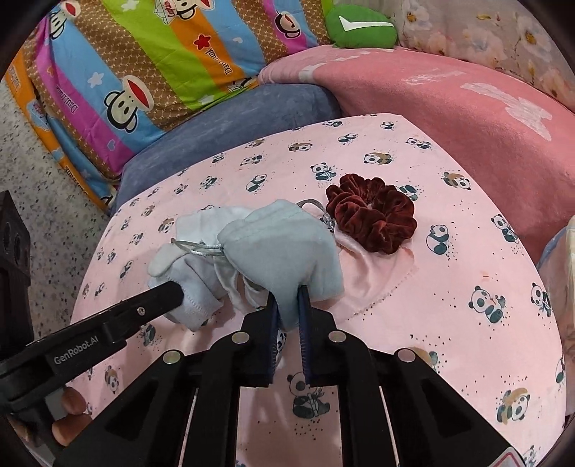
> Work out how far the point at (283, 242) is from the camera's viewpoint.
Approx. 0.133 meters
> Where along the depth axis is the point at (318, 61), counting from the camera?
Approx. 0.560 meters
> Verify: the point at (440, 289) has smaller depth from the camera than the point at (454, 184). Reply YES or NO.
YES
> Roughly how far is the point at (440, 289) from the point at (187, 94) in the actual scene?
Approx. 0.917 meters
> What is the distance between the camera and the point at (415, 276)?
Approx. 0.145 meters
